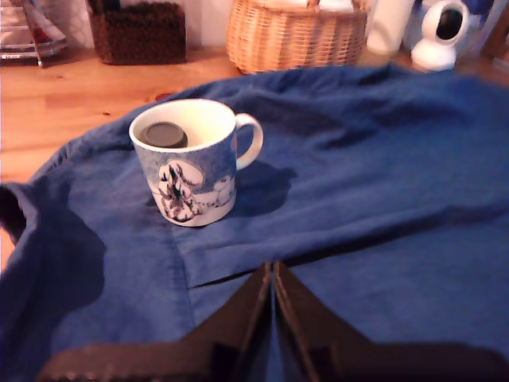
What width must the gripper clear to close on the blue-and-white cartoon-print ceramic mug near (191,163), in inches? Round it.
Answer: ~4 inches
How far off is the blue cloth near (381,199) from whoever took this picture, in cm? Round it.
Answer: ~36 centimeters
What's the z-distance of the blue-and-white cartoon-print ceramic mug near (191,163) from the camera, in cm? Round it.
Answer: ~26 centimeters
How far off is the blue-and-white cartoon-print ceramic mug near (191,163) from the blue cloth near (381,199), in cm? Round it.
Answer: ~20 centimeters
